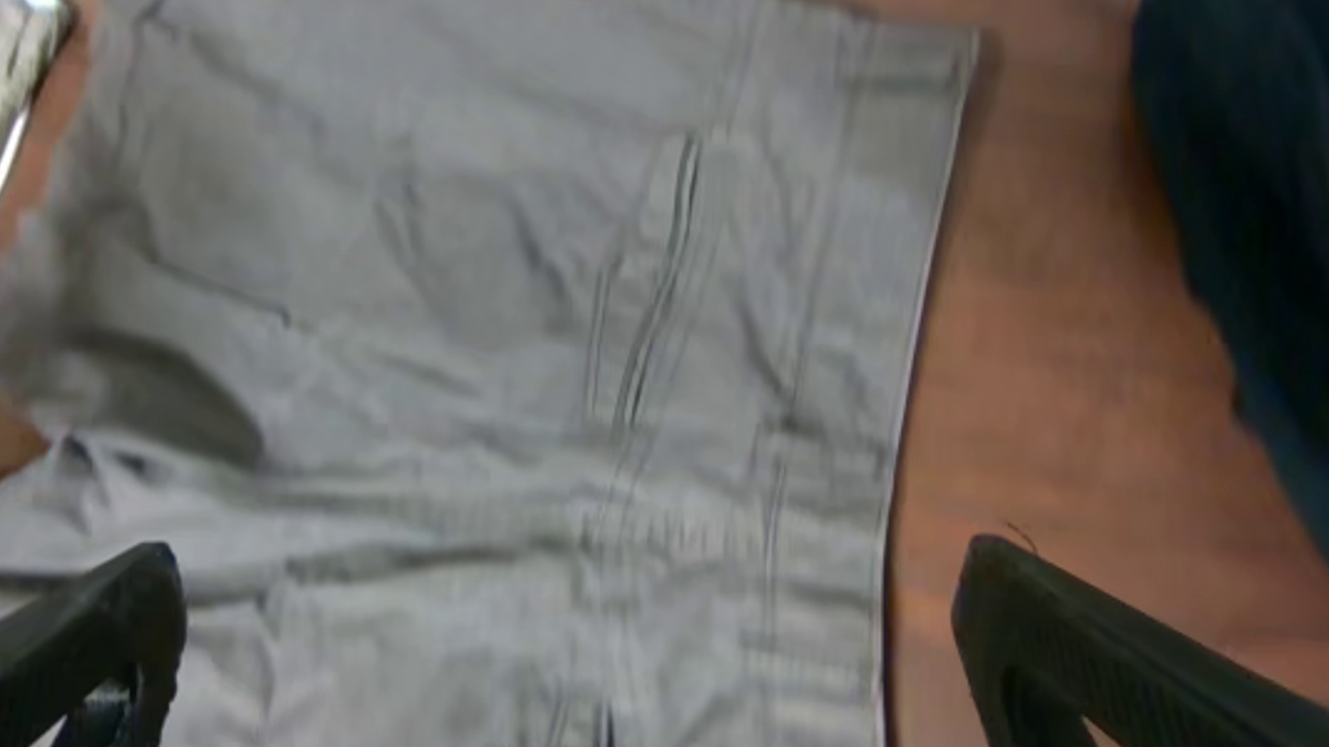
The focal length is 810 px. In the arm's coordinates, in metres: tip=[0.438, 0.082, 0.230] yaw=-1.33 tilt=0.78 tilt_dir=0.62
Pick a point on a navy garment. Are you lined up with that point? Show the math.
Navy garment: pixel (1253, 6)
Going straight down, the gripper lands at: (781, 566)
Offset right in the picture ≈ 0.161 m
Offset up in the picture ≈ 0.168 m
Picture right, in the arm's axes = (cos(yaw), sin(yaw)) = (cos(-1.33), sin(-1.33)) = (0.238, -0.971)
Picture up, in the arm's axes = (-sin(yaw), cos(yaw)) = (0.971, 0.238)
Move = offset right × picture right + offset up × picture up = 0.161 × (0.238, -0.971) + 0.168 × (0.971, 0.238) = (0.201, -0.116) m
Goal = tip + move = (0.438, 0.082) + (0.201, -0.116) = (0.639, -0.034) m
Length of the move = √(0.201² + (-0.116)²) = 0.232 m
Lined up (within 0.02 m)? 0.232 ≥ 0.02, so no
